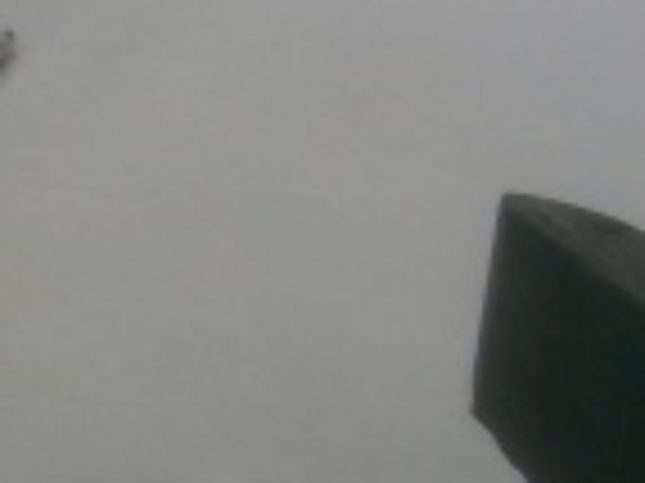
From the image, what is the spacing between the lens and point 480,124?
0.869ft

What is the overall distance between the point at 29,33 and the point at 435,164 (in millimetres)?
130

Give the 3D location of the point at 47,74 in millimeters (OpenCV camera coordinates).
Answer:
(-79, -49, 275)

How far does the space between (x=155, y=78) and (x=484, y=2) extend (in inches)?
4.04

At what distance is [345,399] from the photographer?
0.653 feet

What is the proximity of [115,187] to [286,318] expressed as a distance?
59 mm

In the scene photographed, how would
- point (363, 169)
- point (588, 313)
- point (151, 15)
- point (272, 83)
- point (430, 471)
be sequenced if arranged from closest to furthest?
point (588, 313) < point (430, 471) < point (363, 169) < point (272, 83) < point (151, 15)

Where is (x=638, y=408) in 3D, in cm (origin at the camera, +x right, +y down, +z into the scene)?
(2.4, 1.3, 8.6)

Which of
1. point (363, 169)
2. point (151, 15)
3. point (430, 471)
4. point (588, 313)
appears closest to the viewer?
point (588, 313)

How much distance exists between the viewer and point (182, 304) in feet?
0.702

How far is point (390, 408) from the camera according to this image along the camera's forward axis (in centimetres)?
19.8

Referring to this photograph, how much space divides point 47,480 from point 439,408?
0.248 feet

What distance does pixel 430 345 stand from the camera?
0.692ft

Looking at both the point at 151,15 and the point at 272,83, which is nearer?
the point at 272,83

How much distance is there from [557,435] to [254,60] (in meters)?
0.204

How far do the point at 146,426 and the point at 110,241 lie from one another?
53 millimetres

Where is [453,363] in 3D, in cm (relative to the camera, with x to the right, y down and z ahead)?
(2.4, 2.4, 20.8)

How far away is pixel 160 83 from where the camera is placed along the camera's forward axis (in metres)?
0.273

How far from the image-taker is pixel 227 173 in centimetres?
24.7

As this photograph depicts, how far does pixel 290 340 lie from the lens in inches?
8.22

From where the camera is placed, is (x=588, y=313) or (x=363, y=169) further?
(x=363, y=169)

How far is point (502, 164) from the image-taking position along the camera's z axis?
0.831ft

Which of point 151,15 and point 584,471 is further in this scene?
point 151,15
